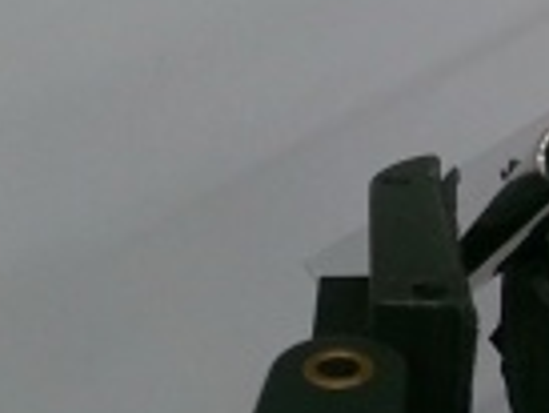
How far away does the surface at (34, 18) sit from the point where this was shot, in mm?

The surface at (34, 18) sits about 282 mm away.

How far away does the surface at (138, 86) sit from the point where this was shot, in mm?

The surface at (138, 86) sits about 265 mm away.

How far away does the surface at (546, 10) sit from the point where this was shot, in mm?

The surface at (546, 10) sits about 259 mm away.

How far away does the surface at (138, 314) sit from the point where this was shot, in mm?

The surface at (138, 314) sits about 230 mm away.

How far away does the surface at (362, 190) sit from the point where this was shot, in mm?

The surface at (362, 190) sits about 238 mm away.

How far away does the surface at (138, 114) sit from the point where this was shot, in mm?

The surface at (138, 114) sits about 260 mm away.

